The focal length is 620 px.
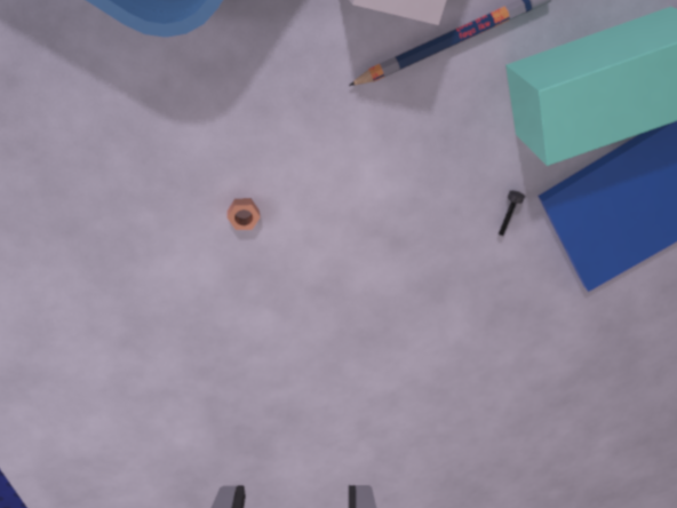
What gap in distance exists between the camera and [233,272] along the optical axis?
1.497 feet

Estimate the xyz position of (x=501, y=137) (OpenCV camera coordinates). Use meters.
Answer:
(0.113, -0.080, 0.430)

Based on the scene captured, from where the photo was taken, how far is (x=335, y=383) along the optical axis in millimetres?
535

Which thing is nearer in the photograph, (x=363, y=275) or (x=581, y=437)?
(x=363, y=275)

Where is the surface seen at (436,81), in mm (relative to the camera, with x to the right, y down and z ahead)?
(63, -111, 400)

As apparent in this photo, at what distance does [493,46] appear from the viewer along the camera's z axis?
1.291ft

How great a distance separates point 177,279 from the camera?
1.483 feet

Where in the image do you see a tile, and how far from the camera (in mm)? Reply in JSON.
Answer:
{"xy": [627, 205], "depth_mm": 468}

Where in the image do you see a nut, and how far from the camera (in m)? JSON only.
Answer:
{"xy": [247, 221], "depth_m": 0.429}

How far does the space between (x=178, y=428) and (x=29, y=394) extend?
12.1 centimetres

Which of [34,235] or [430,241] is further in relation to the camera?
[430,241]

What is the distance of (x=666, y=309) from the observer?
550mm

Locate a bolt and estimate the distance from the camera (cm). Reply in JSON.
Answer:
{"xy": [515, 200], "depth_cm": 44.7}

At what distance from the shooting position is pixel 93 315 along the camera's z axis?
1.500 feet

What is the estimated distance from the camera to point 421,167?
433 millimetres

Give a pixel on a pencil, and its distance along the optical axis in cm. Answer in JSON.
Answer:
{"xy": [455, 37], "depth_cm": 37.8}

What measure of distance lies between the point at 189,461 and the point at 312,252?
0.243 metres

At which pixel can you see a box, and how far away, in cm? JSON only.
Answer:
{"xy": [613, 84], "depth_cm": 36.3}

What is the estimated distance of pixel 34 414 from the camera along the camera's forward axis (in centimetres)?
50.0

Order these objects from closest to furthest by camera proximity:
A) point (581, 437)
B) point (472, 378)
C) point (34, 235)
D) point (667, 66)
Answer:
point (667, 66), point (34, 235), point (472, 378), point (581, 437)

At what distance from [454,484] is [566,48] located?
0.447 meters

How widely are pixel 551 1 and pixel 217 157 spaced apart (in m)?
0.231
